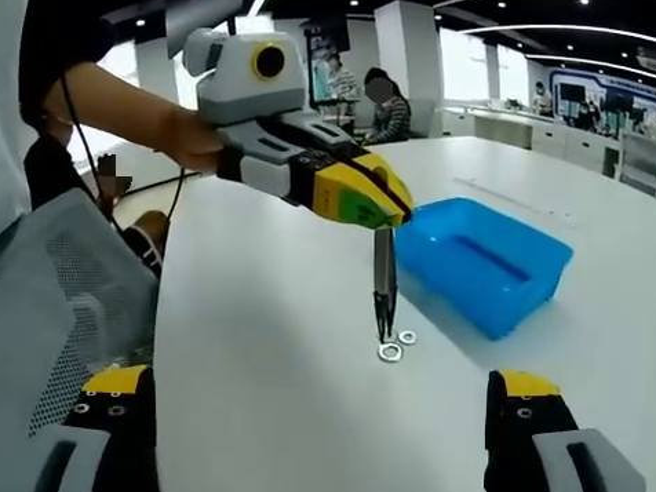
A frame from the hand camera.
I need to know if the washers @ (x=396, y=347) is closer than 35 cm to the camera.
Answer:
yes
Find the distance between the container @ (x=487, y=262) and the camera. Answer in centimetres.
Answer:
29.3 cm
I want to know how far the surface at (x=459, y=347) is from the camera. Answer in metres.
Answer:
0.201 m
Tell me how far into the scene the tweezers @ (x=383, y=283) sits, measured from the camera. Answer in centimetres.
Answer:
16.7 cm
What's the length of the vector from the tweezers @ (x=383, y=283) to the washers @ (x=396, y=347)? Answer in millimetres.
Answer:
75 mm
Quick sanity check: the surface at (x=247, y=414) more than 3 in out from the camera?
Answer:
yes
